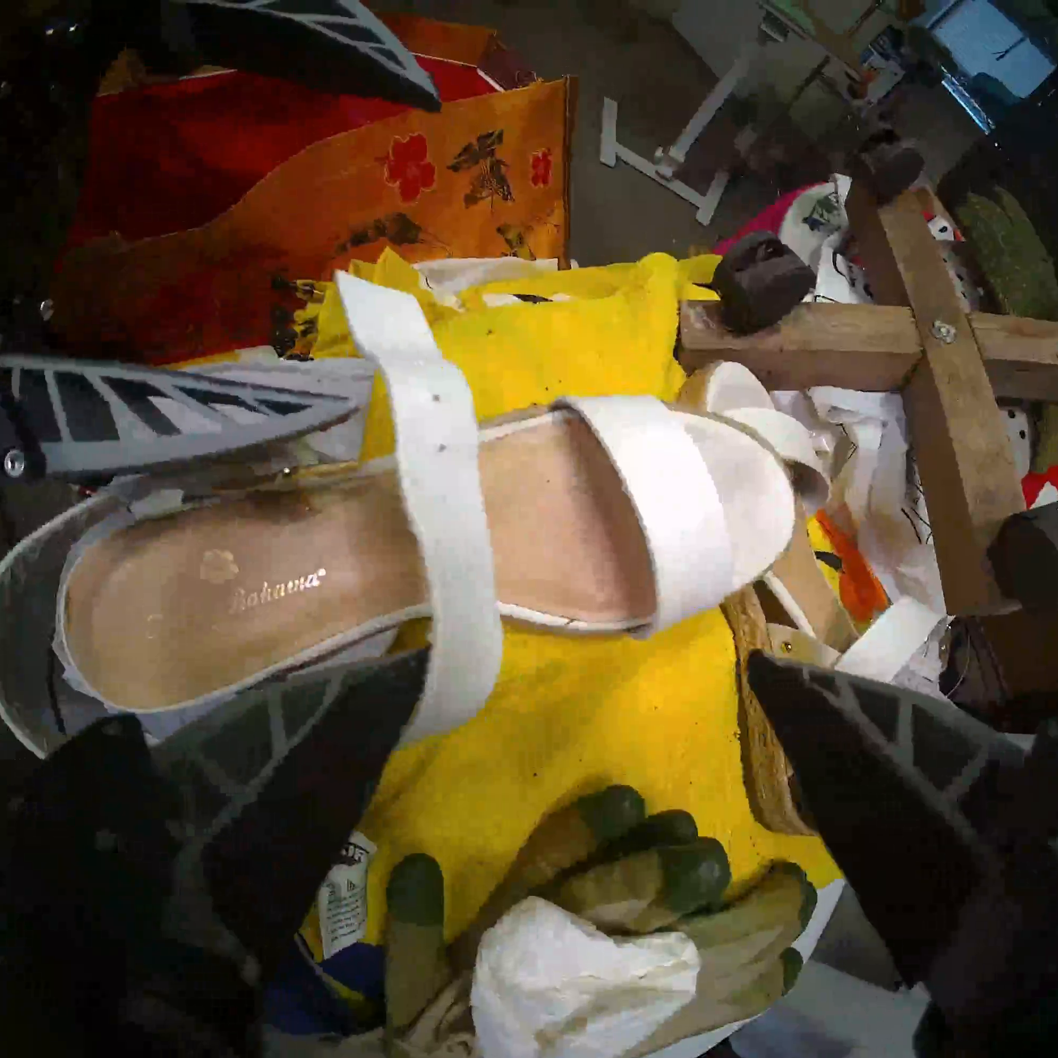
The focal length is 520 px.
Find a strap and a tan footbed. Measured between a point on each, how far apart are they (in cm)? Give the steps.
Strap: at (668, 486), depth: about 17.3 cm
Tan footbed: at (185, 604), depth: about 13.1 cm
Gap in the image plane: about 14.4 cm
Depth gap = 17.3 - 13.1 = 4.2 cm
Distance = sqrt(gap in the image plane^2 + depth gap^2) = sqrt(14.4^2 + 4.2^2) = 15.0 cm
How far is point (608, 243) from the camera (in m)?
1.676
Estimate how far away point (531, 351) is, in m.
0.247
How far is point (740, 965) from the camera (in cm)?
18.4
